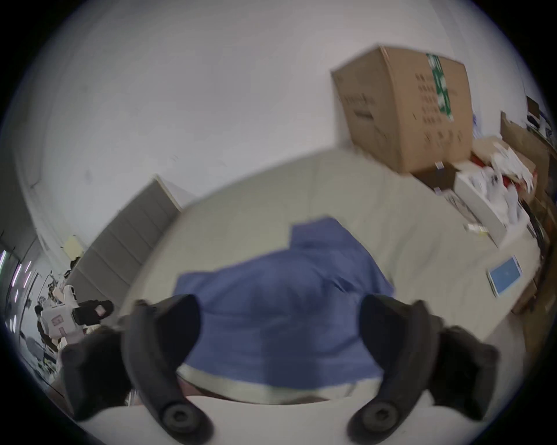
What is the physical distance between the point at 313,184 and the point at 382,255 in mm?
465

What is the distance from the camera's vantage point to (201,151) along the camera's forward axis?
1052 millimetres

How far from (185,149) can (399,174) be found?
1.340m

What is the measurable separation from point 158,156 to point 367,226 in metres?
1.479

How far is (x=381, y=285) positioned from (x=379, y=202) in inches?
12.03

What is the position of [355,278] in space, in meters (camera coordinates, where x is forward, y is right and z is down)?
(0.309, 0.162, 0.118)

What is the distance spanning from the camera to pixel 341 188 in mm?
612

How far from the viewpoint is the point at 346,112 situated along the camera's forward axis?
0.851m

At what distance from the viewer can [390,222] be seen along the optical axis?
0.397m

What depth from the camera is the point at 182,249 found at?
29.36 inches

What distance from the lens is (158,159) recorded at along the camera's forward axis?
1060 mm

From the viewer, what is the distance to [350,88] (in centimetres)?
62.6

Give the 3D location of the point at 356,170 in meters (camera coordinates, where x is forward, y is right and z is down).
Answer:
(0.678, 0.356, -0.241)

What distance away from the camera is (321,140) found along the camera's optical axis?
1.012 metres

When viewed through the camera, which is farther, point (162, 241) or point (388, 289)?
point (162, 241)

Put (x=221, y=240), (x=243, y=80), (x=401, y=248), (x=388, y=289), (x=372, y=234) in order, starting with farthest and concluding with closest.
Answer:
1. (x=243, y=80)
2. (x=221, y=240)
3. (x=372, y=234)
4. (x=401, y=248)
5. (x=388, y=289)

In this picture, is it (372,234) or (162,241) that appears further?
(162,241)

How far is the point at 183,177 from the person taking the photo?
117.4cm

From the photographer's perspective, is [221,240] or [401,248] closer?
[401,248]

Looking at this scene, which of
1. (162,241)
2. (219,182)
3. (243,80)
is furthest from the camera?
(219,182)

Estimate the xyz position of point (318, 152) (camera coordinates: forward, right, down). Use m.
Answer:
(1.033, 0.269, -0.477)

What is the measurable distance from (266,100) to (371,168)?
2.474 feet

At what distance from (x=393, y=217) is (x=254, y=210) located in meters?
0.554
